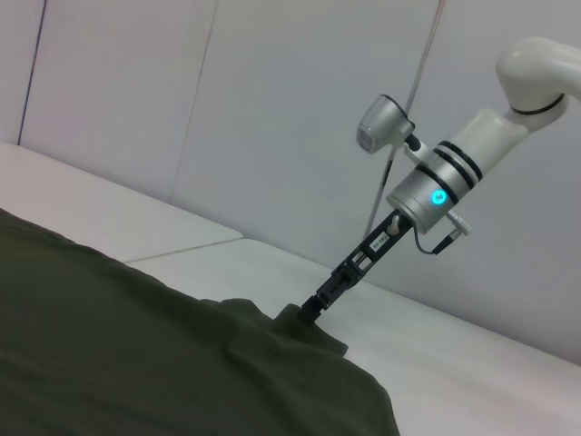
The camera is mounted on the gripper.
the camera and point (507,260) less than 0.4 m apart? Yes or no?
no
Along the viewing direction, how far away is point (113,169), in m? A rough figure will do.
around 1.08 m
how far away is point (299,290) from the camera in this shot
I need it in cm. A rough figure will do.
around 76 cm
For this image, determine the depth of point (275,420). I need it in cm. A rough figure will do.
around 42 cm
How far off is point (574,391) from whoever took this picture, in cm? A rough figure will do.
around 67 cm
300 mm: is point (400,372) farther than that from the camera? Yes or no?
yes
